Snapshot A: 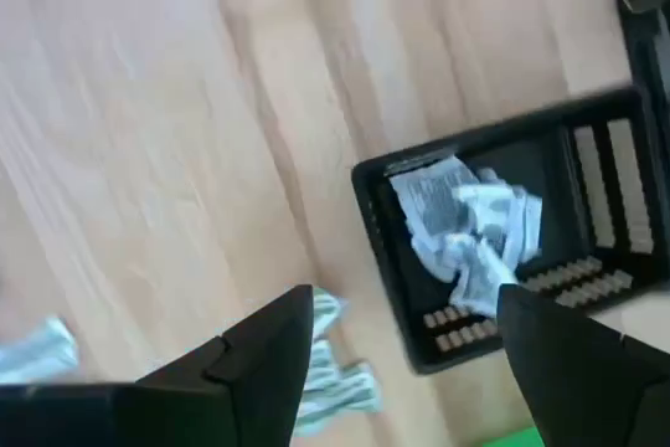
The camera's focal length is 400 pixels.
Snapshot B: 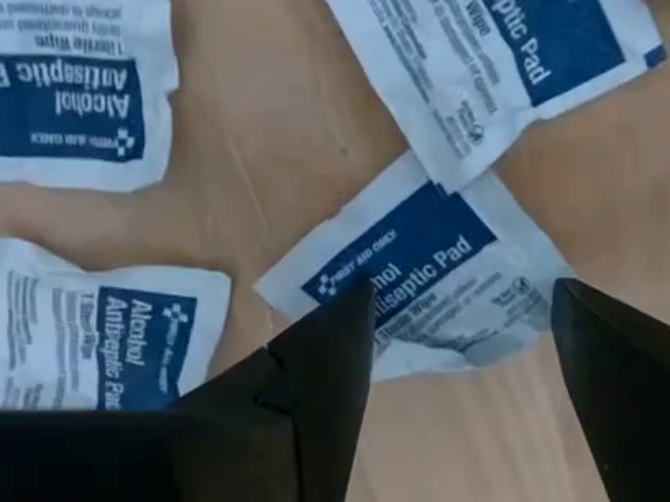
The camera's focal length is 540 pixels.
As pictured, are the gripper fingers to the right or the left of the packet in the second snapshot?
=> right
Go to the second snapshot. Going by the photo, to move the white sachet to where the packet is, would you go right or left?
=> left
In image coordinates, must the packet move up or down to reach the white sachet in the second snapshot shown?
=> up
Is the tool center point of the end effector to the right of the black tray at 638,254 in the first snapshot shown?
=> no
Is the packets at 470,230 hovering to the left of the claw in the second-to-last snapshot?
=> no
